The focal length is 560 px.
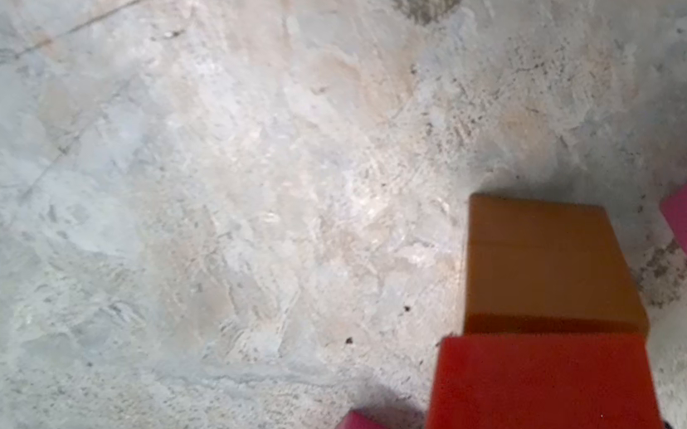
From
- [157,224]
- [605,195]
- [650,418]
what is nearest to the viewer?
[650,418]

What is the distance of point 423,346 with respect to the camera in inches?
5.68

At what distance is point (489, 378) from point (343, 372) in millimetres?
76

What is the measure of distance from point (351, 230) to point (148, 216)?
0.042 metres

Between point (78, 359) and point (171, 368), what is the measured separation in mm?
20

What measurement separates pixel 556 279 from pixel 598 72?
4.2 cm

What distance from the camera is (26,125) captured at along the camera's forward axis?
136 mm

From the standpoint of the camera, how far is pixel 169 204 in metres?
0.139

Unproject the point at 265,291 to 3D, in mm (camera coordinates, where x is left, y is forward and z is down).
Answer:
(15, 145, 16)

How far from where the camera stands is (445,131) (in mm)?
118

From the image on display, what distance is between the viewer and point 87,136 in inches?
5.30

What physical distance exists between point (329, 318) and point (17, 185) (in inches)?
2.67

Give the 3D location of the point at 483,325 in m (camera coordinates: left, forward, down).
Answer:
(-0.023, 0.093, 0.017)

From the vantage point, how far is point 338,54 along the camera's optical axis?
115 millimetres

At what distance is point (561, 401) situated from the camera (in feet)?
0.243

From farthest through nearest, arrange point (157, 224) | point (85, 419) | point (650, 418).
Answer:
point (85, 419)
point (157, 224)
point (650, 418)

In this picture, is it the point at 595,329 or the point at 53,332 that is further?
the point at 53,332

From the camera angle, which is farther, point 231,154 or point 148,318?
point 148,318

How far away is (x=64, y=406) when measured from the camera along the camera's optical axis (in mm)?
170

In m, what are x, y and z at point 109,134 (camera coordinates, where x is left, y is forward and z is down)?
(0.044, 0.133, -0.016)

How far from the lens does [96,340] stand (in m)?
0.159

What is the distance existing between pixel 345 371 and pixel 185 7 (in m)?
0.086

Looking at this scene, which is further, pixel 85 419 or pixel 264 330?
pixel 85 419
